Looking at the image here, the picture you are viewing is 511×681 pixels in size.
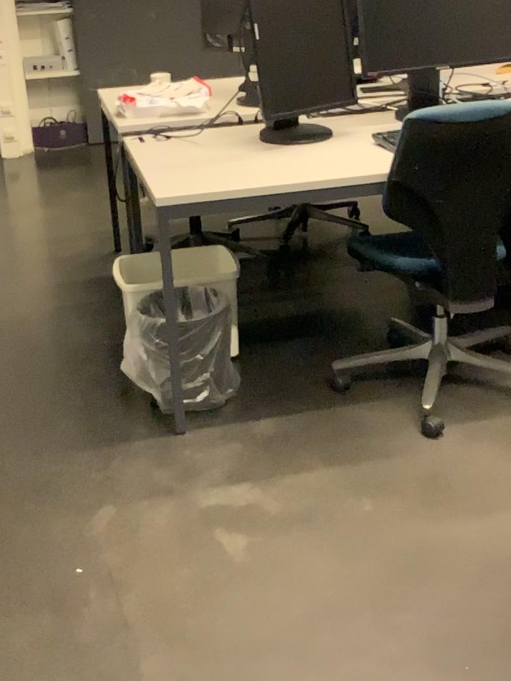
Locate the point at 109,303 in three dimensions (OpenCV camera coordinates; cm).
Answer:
(-57, -15, 410)

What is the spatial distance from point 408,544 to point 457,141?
1.07 meters

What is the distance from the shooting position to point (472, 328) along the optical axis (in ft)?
12.0

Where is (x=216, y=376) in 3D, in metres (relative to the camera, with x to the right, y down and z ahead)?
(-0.12, 0.11, 3.24)

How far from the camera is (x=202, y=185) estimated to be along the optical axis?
9.65 ft

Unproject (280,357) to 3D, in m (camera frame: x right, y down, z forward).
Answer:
(0.09, 0.06, 3.56)

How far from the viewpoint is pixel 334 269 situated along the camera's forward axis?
428 centimetres

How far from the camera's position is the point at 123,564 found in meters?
2.55

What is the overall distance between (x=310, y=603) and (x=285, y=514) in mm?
361

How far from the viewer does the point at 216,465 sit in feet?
9.69

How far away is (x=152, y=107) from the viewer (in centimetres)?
379

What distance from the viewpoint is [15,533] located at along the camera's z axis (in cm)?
268

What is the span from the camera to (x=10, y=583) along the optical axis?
8.22ft

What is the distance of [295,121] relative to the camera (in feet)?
11.3
